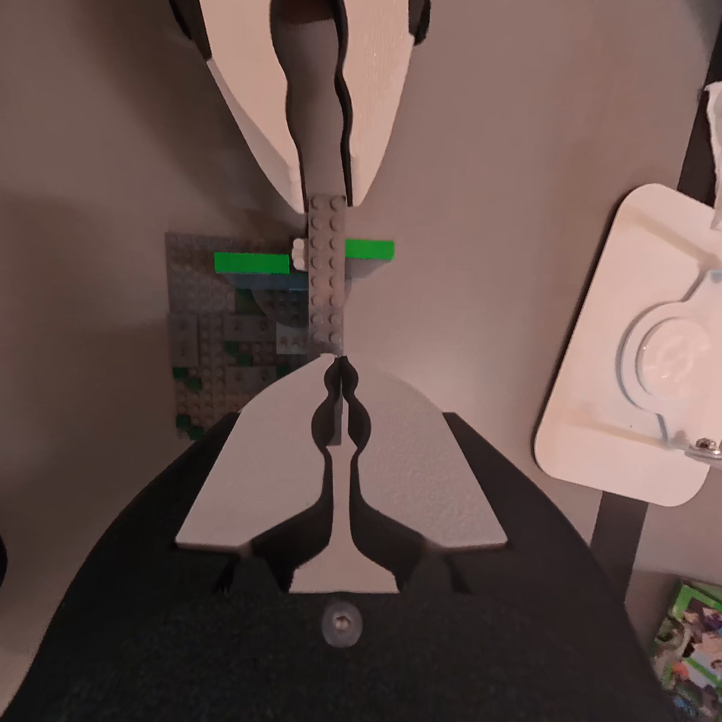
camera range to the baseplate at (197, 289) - 8.4in
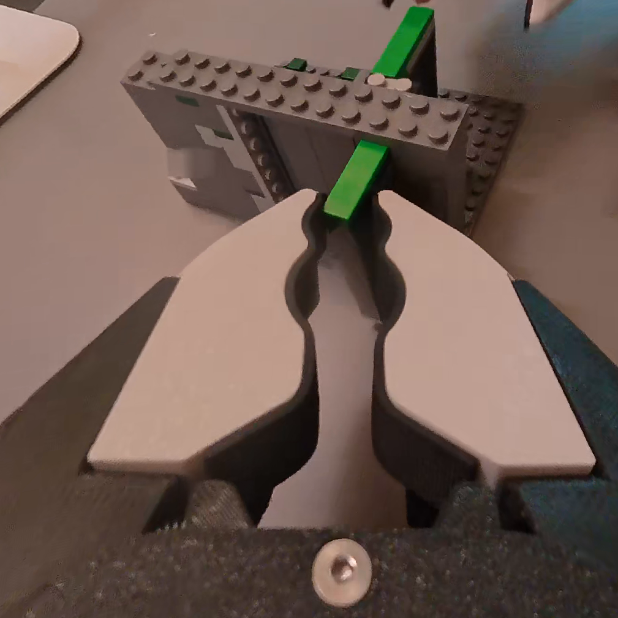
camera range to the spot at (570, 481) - 2.5in
